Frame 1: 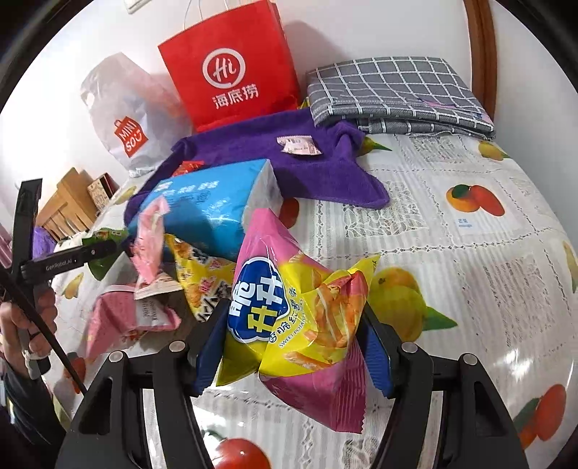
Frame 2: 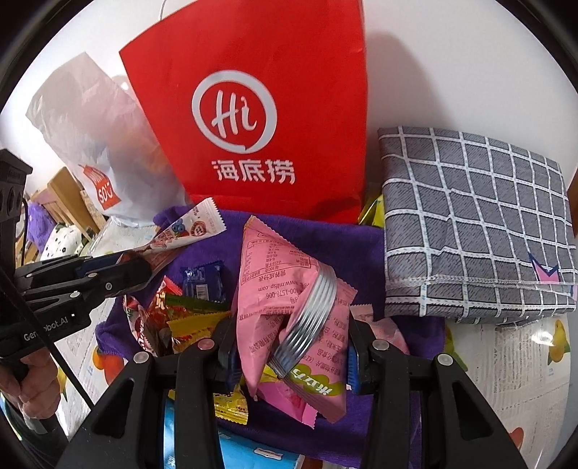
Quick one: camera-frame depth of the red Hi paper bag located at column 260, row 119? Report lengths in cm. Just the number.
16.3
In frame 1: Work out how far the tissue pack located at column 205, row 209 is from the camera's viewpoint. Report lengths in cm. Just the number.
17.1
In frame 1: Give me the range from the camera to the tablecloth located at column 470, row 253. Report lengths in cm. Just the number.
15.1
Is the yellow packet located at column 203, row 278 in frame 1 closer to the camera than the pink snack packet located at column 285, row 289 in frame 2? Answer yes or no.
no
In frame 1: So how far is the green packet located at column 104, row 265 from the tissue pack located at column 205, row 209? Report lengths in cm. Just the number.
18.7
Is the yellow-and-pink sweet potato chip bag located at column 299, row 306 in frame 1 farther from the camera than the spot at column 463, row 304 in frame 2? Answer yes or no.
no
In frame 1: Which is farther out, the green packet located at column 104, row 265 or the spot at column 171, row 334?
green packet located at column 104, row 265
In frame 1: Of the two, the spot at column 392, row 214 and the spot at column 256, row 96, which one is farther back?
spot at column 256, row 96
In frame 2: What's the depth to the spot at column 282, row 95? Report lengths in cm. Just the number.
14.2
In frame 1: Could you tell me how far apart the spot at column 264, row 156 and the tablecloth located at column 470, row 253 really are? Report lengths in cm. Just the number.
29.8
